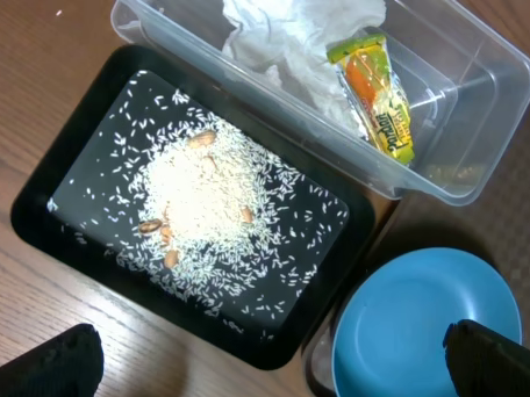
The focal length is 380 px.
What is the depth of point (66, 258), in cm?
32.7
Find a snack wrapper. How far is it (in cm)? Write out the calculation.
Location: (359, 58)
Edges: (355, 109), (403, 92)
Size in pixels = sqrt((403 - 355)**2 + (109 - 92)**2) = 51 px
Actual size ~ 4.8 cm
Depth = focal length * actual size / size in pixels = 380 * 4.8 / 51 = 35.8 cm
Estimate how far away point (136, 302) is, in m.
0.342
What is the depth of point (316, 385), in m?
0.393
